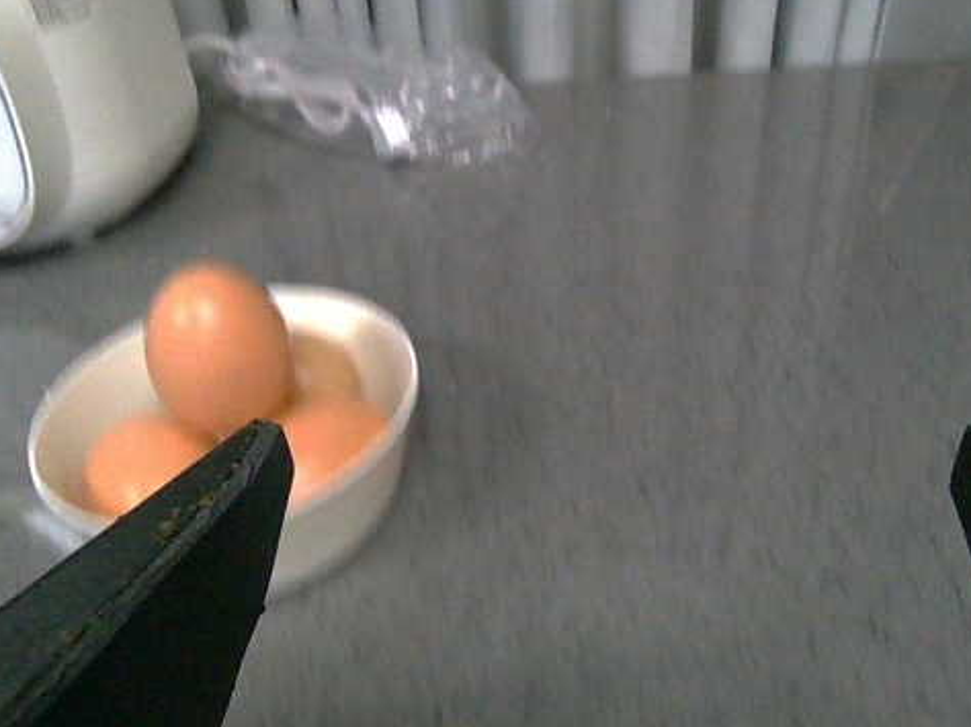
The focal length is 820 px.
If this photo were printed mirror-reversed across a two-page spread, which page would the bowl at (105, 386) be on, left or right?
right
Is the claim 'the bowl at (105, 386) is not on the left side of the photo' correct?
no
Swiping the egg at (216, 326) toward the gripper: right or left, from the camera's view?
right
If you pull the egg at (216, 326) toward the centre of the photo, on which side of it are you, right or left?
right
